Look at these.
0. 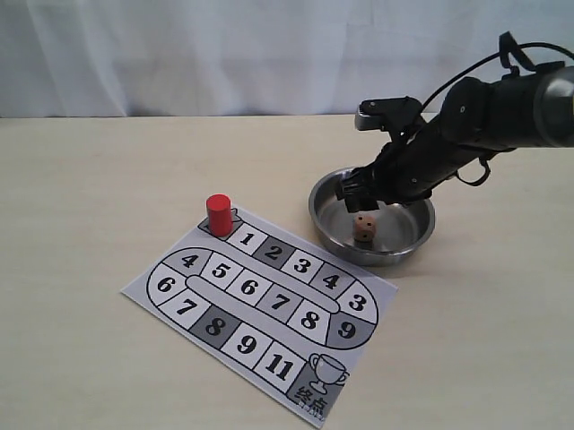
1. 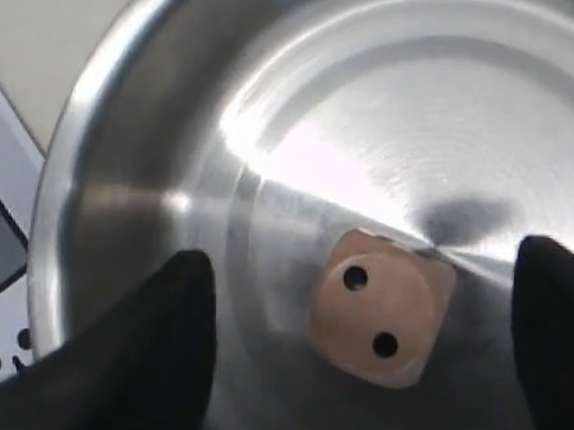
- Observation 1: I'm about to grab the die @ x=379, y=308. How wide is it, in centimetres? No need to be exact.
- About 3 centimeters
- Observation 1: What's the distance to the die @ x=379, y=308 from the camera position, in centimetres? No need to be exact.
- About 15 centimeters
